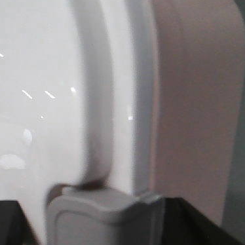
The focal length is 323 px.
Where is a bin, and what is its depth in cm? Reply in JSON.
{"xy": [0, 85], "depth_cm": 10.0}
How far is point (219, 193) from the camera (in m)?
0.131
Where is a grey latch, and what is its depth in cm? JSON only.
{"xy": [98, 241], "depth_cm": 8.1}
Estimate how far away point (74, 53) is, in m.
0.078
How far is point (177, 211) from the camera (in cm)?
9.7
